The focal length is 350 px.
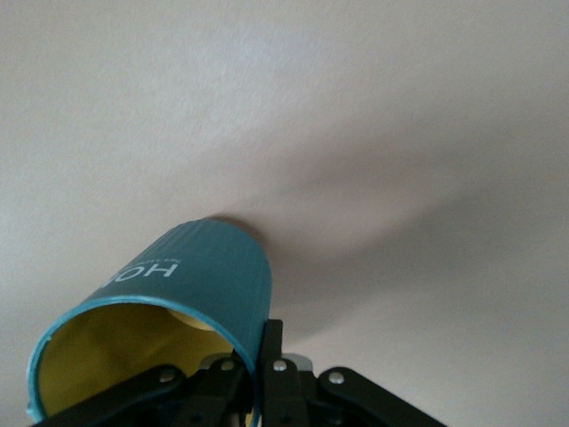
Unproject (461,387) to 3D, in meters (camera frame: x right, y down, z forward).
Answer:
(0.119, 0.117, 0.232)

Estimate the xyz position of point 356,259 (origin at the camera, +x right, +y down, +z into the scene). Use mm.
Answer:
(43, 28, 215)

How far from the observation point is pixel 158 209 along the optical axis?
0.218 meters

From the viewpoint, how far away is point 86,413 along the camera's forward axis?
0.093 m

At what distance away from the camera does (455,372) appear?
0.230 metres

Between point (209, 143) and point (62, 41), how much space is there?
0.102 m

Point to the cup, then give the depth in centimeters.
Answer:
(191, 271), 12.7 centimeters

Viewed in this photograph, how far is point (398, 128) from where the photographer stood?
19.2cm

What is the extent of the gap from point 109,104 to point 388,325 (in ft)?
0.729

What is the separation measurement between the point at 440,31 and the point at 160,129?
164 millimetres

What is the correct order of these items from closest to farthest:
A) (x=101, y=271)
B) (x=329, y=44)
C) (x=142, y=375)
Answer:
(x=142, y=375)
(x=329, y=44)
(x=101, y=271)

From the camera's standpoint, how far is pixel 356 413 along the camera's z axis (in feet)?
0.313

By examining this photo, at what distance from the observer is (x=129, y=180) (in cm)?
21.4

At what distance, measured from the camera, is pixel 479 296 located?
0.701 feet

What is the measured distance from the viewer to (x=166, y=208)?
21.7 centimetres

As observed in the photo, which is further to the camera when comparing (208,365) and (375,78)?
(375,78)

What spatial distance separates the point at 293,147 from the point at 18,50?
0.171 m

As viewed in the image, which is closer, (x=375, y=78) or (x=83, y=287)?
(x=375, y=78)
